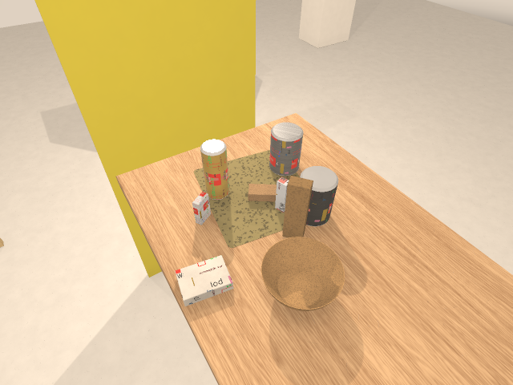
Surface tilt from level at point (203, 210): 90 deg
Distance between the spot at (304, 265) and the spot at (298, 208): 10.7 cm
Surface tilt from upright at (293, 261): 37 deg
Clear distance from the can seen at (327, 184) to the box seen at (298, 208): 1.8 cm
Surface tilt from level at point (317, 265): 54 deg
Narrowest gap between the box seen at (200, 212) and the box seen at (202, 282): 10.1 cm
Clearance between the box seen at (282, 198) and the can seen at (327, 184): 1.7 cm
